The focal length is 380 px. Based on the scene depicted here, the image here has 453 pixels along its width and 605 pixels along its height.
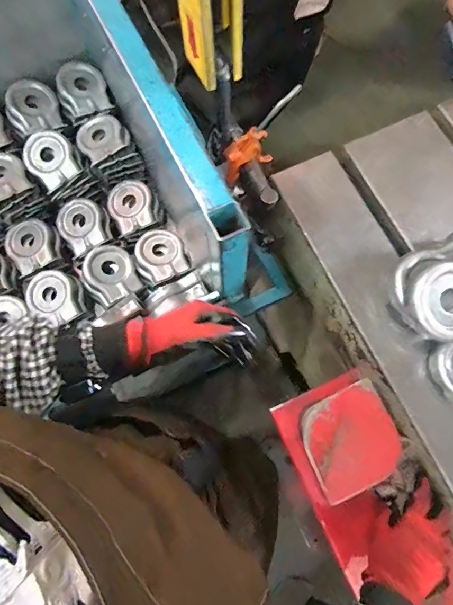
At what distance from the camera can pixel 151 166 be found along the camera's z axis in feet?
2.657

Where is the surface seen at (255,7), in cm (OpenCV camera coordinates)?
(5.7, -57.4, 73.3)

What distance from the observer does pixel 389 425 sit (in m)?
0.489

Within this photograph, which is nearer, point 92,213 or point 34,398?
point 34,398

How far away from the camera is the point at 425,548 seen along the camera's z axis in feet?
1.488

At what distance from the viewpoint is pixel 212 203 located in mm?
437

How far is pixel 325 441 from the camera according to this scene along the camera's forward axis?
1.595 ft

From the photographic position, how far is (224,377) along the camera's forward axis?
51.83 inches

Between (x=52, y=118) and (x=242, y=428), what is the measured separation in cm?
106.2

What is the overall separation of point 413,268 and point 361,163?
8.05 inches

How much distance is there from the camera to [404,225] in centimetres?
56.3

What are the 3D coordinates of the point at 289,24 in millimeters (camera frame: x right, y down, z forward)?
(137, -601, 815)

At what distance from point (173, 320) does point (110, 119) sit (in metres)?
0.565

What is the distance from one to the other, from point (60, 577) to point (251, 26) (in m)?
0.913

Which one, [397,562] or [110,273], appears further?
[110,273]

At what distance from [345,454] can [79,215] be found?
2.229 ft

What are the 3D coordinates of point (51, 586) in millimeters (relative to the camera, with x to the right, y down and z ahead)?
(-90, 145, 192)

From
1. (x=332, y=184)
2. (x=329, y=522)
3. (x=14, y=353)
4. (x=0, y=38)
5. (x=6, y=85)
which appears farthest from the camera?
(x=6, y=85)

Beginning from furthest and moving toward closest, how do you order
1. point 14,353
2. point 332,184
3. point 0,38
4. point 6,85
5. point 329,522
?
point 6,85, point 0,38, point 332,184, point 329,522, point 14,353

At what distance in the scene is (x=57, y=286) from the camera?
0.755 metres

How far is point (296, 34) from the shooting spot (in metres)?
0.844

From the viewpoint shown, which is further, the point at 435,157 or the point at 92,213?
the point at 92,213

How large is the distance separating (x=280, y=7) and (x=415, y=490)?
89.8cm
